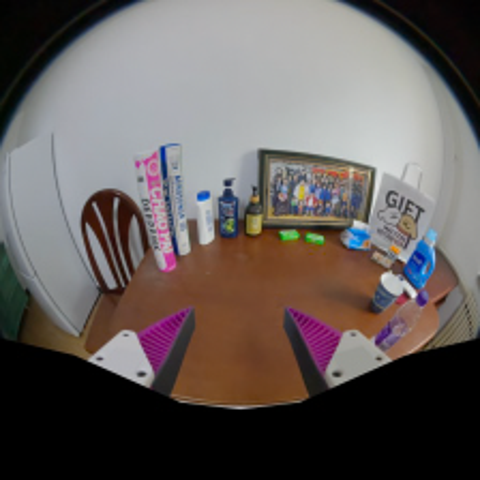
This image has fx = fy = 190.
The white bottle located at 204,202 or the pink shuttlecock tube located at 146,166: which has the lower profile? the white bottle
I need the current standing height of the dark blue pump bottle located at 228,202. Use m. about 0.227 metres
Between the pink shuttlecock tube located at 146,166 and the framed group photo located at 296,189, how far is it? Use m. about 0.607 metres
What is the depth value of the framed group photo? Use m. about 0.772 metres
